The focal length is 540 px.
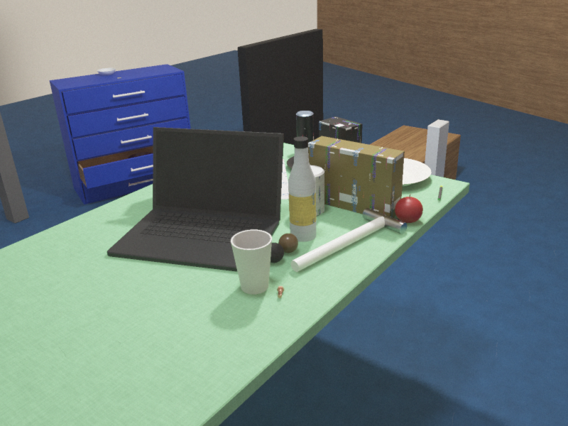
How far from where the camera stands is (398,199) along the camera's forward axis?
4.253 ft

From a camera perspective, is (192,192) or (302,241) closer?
(302,241)

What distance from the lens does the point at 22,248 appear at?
1.226 metres

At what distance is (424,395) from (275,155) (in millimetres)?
904

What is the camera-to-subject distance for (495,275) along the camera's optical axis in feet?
7.235

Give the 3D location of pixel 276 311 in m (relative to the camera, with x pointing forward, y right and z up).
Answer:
(0.981, -0.014, -0.179)

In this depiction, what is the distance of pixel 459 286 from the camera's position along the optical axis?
7.044 feet

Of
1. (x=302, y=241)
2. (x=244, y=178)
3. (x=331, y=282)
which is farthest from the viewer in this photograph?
(x=244, y=178)

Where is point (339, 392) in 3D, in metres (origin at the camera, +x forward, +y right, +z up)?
(1.664, 0.170, -0.553)

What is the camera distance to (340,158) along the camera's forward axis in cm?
129.4

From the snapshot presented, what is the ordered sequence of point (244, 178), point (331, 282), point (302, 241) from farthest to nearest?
point (244, 178), point (302, 241), point (331, 282)

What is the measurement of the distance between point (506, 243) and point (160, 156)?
1732 millimetres

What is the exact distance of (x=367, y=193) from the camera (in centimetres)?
128.6

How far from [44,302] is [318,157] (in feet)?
2.272

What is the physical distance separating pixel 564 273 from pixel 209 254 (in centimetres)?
168.0

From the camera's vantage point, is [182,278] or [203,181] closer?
[182,278]

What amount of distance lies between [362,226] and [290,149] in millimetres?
620

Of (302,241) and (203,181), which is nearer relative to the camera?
(302,241)

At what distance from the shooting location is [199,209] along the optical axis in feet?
4.368

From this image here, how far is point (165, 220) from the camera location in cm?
129.9

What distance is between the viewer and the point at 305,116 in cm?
163.5

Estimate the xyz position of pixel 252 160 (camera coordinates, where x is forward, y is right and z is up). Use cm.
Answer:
(127.7, -7.5, 12.5)

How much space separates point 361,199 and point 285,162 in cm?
41.6
